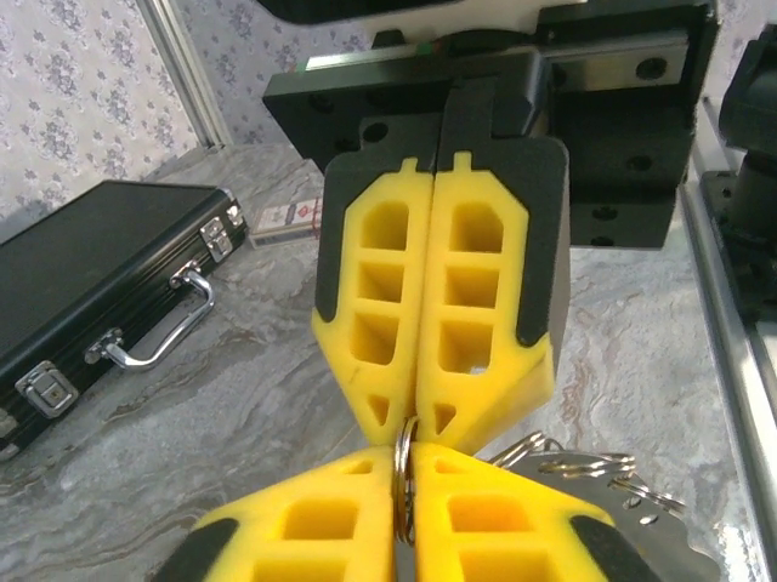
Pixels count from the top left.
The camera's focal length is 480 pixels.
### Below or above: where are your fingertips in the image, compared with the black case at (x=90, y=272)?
below

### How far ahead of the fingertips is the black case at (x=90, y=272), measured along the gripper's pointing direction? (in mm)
297

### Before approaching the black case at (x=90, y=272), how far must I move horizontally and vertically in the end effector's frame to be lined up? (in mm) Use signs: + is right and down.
[-263, 86]

